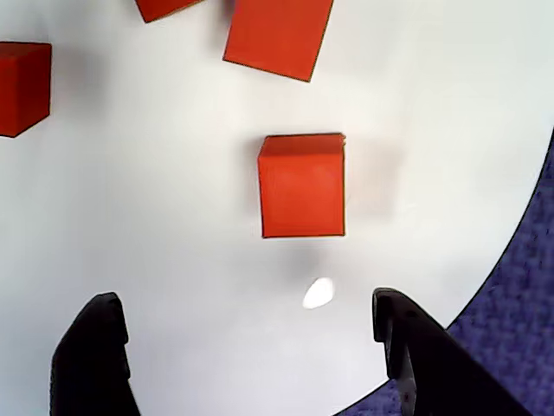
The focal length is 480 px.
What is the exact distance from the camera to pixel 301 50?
10.5 cm

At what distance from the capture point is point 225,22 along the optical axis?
123 millimetres

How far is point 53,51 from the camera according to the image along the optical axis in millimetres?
123

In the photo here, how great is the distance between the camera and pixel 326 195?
0.389 feet

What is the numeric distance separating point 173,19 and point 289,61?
0.147 ft

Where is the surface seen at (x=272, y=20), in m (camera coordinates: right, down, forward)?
(-0.009, -0.043, 0.102)

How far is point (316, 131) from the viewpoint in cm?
13.5

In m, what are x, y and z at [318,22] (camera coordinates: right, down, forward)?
(0.002, -0.042, 0.103)

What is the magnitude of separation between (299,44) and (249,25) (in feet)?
0.042

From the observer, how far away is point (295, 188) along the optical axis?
0.119 meters

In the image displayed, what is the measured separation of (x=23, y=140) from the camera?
0.132m

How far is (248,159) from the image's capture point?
0.136 meters

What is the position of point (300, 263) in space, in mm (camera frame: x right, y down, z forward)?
(-3, 18, 150)

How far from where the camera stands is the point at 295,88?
0.428 feet
